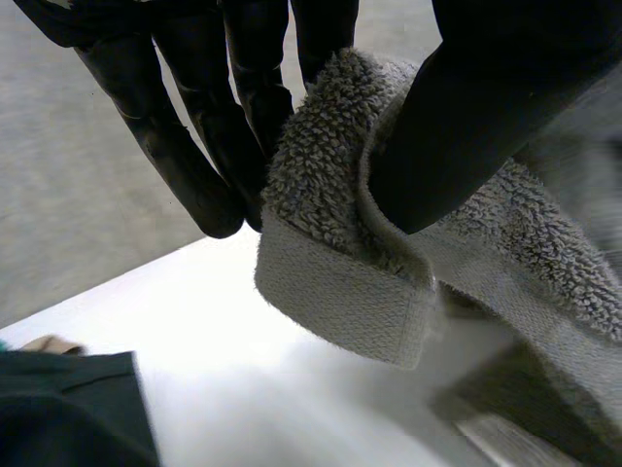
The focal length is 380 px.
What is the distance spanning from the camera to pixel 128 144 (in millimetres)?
595

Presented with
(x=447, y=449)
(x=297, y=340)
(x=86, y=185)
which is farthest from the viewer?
(x=86, y=185)

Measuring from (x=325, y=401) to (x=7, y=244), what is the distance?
0.492 metres

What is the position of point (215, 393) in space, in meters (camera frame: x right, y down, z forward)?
(-0.096, 0.155, 0.376)

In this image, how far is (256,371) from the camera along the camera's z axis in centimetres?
39.5

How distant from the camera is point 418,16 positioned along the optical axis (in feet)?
3.016

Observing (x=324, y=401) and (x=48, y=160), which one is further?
(x=48, y=160)

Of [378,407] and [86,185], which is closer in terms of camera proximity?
[378,407]

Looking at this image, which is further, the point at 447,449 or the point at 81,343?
the point at 81,343

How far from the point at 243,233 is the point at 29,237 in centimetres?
31.7

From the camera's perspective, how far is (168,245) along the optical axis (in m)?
0.662

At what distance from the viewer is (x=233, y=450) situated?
12.52 inches

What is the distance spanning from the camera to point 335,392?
35.5 centimetres

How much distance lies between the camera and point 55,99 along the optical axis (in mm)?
529

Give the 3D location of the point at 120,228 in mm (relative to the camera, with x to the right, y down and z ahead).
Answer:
(-307, -14, 611)

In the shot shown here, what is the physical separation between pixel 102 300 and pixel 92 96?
300 mm

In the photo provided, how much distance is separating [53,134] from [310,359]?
476 millimetres

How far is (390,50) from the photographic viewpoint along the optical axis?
0.889m

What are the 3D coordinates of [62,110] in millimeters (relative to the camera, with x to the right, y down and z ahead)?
(-353, -179, 536)

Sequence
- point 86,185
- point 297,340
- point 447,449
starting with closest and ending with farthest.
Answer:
1. point 447,449
2. point 297,340
3. point 86,185

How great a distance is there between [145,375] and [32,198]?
319mm

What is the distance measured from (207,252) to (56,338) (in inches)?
9.51

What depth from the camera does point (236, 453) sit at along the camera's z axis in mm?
316
